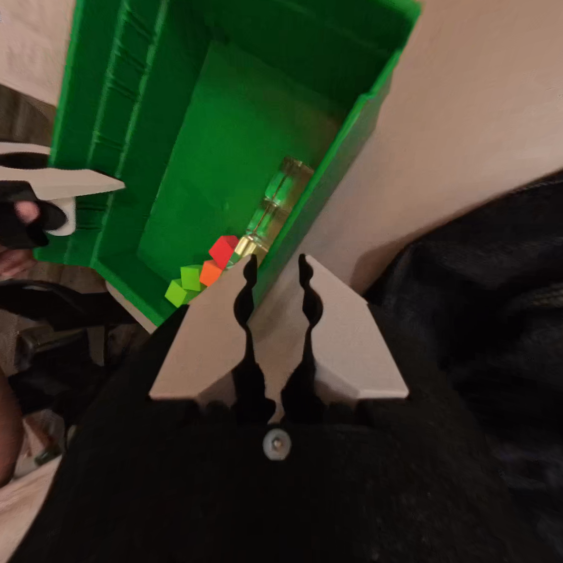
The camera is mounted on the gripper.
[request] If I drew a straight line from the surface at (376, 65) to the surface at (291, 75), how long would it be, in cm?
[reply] Roughly 10.4 centimeters.
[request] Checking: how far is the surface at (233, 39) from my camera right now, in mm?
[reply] Roughly 216 millimeters.
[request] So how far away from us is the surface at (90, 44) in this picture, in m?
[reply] Roughly 0.173 meters.
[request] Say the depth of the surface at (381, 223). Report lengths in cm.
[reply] Roughly 21.1 centimeters.
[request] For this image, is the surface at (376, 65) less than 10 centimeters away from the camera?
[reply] No.
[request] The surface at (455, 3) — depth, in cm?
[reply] Roughly 16.7 centimeters.
